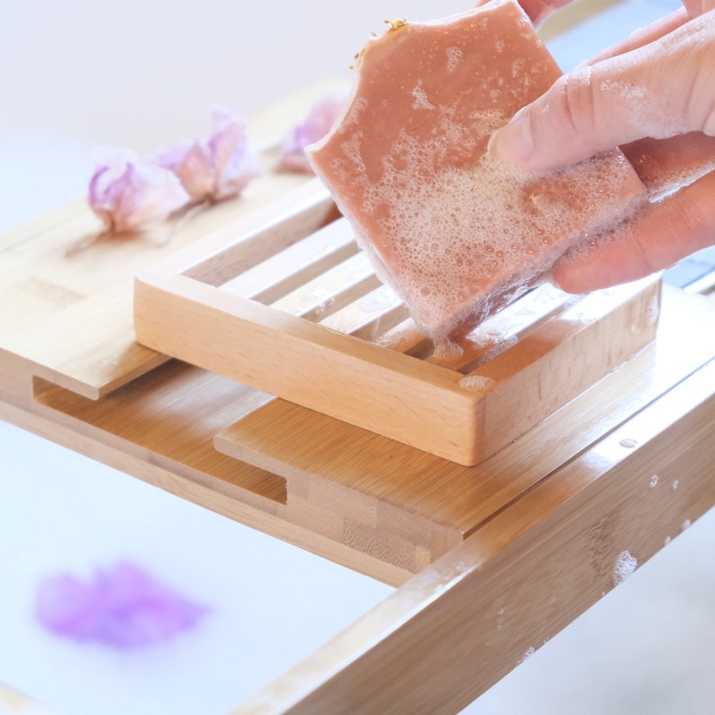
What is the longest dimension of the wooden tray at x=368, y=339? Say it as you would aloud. Twelve centimetres.
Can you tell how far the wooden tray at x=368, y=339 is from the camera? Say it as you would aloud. Forty-nine centimetres.
